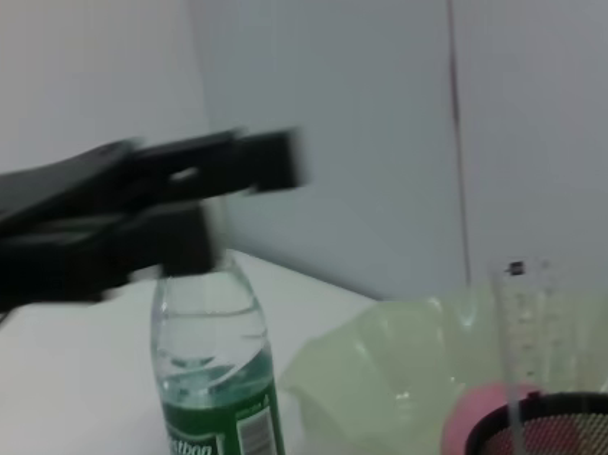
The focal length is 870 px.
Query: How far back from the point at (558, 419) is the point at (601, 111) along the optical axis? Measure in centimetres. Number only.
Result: 16.8
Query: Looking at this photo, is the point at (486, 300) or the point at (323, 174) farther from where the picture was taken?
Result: point at (323, 174)
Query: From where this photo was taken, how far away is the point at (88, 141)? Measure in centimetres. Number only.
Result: 86.2
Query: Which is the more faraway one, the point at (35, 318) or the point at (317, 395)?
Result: point at (35, 318)
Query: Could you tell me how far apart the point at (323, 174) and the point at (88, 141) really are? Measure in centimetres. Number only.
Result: 25.3
